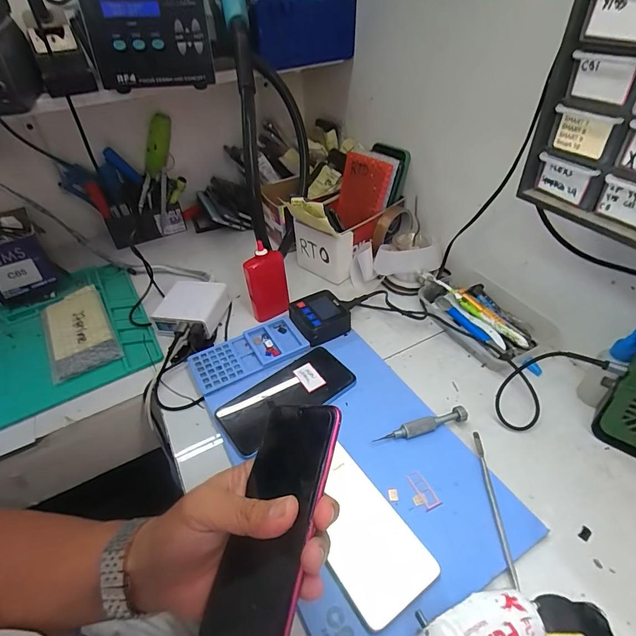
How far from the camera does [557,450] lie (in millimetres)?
417

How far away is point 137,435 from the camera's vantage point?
0.526m

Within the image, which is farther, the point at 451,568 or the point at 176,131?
the point at 176,131

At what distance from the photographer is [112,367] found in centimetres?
52.9

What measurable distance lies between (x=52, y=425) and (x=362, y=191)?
54.6 cm

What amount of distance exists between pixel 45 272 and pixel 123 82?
0.333m

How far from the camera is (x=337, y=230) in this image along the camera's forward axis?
0.580 m

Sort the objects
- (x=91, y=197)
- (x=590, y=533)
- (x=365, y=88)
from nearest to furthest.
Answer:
(x=590, y=533), (x=365, y=88), (x=91, y=197)

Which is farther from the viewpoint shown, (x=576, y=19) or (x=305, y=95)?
(x=305, y=95)

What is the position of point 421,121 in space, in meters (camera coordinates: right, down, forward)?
(0.193, -0.366, 0.719)

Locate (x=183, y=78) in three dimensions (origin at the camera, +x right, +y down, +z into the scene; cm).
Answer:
(-18.3, -32.5, 52.5)

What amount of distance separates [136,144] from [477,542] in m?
0.849

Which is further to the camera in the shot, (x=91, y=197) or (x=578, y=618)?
(x=91, y=197)

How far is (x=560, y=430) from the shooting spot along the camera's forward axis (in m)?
0.434

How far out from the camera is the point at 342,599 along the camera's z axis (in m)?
0.316

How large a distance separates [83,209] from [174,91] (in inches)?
13.79

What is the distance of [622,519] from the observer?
0.362m

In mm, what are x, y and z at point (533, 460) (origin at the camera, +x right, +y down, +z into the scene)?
(228, 151, 410)

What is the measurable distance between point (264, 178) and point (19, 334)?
0.481 m

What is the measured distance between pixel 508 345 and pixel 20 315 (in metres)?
0.735

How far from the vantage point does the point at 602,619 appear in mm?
307

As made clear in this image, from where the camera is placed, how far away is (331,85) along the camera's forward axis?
2.396ft

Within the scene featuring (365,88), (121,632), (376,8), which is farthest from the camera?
(365,88)
